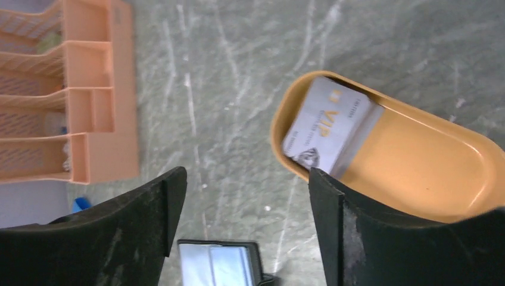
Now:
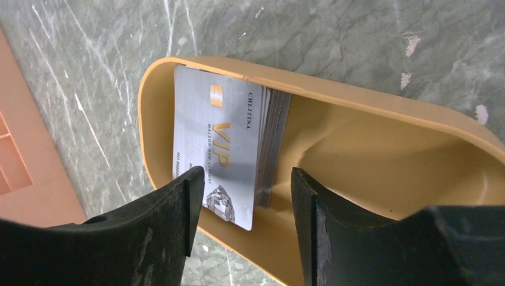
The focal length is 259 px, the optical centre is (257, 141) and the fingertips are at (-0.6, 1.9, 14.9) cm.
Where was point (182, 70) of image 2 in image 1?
[318, 79]
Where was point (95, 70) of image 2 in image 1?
[220, 62]
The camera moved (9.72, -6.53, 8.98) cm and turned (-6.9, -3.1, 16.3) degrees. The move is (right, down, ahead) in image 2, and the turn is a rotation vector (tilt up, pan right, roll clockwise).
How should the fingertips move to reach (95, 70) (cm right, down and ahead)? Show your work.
Same point in image 1: (220, 62)
Lens distortion: small
With the camera's turn undone = (220, 62) rotated by (6.9, 3.1, -16.3) degrees = (207, 40)
Parallax in x = 207 - 95 = 112 px
Pixels from centre = 207 - 257 = -50 px
Depth = (focal length * move right - pixels from centre * move ahead) / parallax = (259 * 9.72 - (-50) * 8.98) / 112 = (2517.48 - (-449)) / 112 = 2966.48 / 112 = 26.5 cm
Right of the camera ≈ -16.7 cm
Down from the camera ≈ -7.4 cm
From the fingertips = (right, down, depth) - fingertips = (-16.7, -7.4, 26.5) - (-0.6, 1.9, 14.9) = (-16.1, -9.3, 11.6) cm
Is that point where the fingertips would close? no
